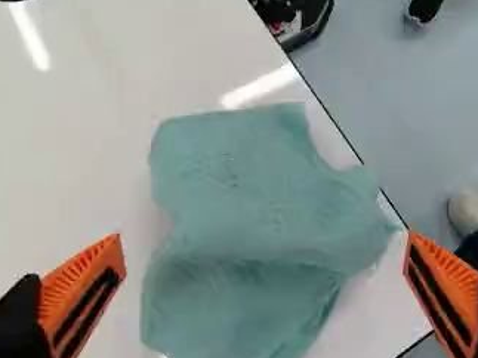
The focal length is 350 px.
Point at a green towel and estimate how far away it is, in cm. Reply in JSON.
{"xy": [277, 228], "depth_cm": 23.2}
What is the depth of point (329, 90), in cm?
121.0
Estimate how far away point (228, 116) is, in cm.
29.1
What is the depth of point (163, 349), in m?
0.24
